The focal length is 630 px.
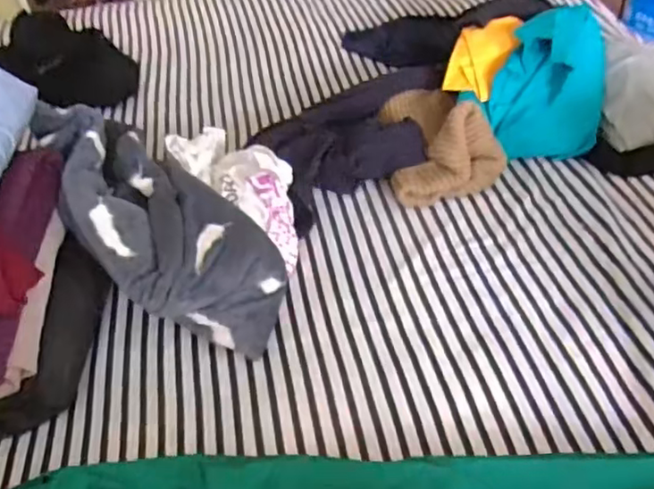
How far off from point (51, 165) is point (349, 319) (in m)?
0.39

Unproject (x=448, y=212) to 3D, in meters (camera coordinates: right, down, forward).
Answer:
(0.165, -0.043, 0.856)

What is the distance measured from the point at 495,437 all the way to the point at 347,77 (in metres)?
0.74

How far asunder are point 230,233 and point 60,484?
1.008ft

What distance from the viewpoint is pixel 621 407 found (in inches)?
24.28

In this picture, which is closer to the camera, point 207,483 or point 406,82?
point 207,483

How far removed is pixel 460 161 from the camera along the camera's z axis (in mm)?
844

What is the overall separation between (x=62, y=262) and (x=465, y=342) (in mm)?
473

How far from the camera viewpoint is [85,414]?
675 millimetres

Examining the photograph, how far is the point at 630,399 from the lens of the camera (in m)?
0.62

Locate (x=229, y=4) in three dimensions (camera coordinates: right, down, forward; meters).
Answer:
(-0.234, -0.576, 1.515)

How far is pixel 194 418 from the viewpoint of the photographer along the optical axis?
2.164 ft

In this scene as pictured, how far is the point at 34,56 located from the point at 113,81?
0.455 feet

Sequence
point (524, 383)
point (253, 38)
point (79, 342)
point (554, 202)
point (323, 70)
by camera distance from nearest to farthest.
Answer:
point (524, 383)
point (79, 342)
point (554, 202)
point (323, 70)
point (253, 38)

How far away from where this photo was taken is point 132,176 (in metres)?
0.76

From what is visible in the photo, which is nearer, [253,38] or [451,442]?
[451,442]

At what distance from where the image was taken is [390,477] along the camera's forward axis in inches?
22.55

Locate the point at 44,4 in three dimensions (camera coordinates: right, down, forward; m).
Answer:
(-0.901, -0.764, 2.020)

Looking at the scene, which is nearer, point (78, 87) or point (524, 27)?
point (524, 27)

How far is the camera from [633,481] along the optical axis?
0.55m

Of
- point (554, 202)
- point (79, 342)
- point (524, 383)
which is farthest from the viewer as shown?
point (554, 202)

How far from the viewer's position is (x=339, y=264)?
0.81 metres

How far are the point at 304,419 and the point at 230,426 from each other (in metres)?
0.08
